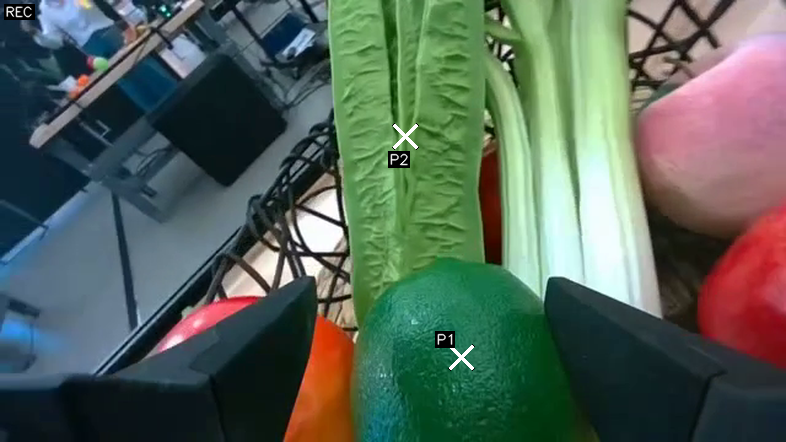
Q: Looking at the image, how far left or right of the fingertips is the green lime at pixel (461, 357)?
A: 0.006 meters right.
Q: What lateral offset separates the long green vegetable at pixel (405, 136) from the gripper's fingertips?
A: 0.006 meters left.
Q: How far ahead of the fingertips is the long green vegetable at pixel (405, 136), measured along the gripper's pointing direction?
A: About 0.072 meters.
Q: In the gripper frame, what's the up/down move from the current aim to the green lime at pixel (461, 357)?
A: 0.010 meters down.
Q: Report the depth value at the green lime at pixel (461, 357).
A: About 0.100 meters.
